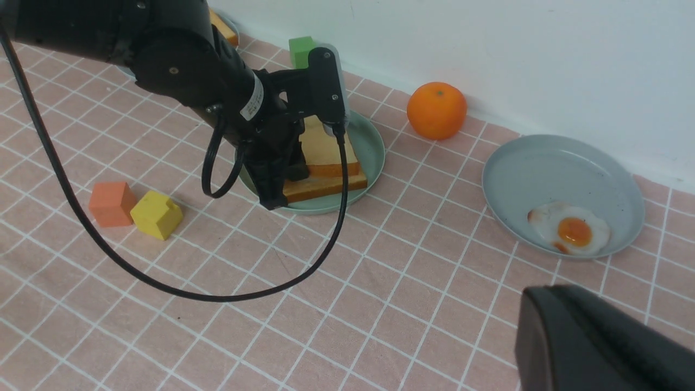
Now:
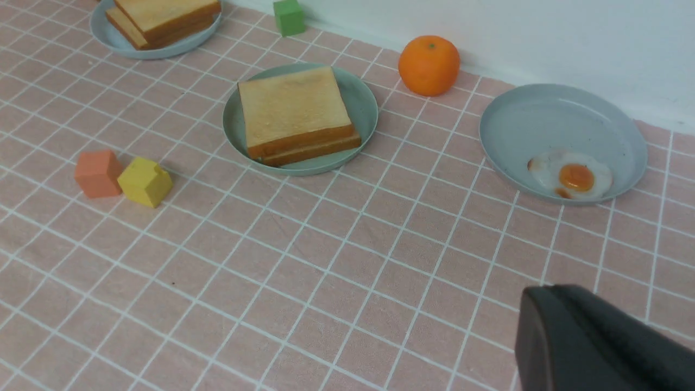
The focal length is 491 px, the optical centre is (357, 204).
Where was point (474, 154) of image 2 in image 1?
[476, 201]
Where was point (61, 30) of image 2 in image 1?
hidden
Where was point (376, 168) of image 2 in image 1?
[380, 210]
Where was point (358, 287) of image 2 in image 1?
[356, 331]
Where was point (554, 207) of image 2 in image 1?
[551, 260]
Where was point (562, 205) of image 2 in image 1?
[559, 259]
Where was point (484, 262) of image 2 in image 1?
[480, 313]
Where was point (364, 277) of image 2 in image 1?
[362, 322]
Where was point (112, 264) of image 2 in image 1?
[120, 295]
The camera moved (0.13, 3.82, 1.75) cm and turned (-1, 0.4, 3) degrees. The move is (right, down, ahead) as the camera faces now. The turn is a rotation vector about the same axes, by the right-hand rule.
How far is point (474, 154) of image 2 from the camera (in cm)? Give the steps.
Same point in image 1: (476, 201)
Lens distortion: small
Without the rotation = (476, 201) rotated by (1, -0.4, -3) degrees = (472, 186)
Parallax in y = 186 - 154 = 32 px
Pixels from centre = 186 - 204 = -18 px
Depth = (focal length * move down - pixels from centre * move ahead) / parallax = (491 * 3.82 - (-18) * 1.75) / 32 = (1875.62 - (-31.5)) / 32 = 1907.12 / 32 = 59.6 cm
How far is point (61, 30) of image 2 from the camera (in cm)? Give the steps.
Same point in image 1: hidden, so can't triangulate
Depth: about 74.9 cm
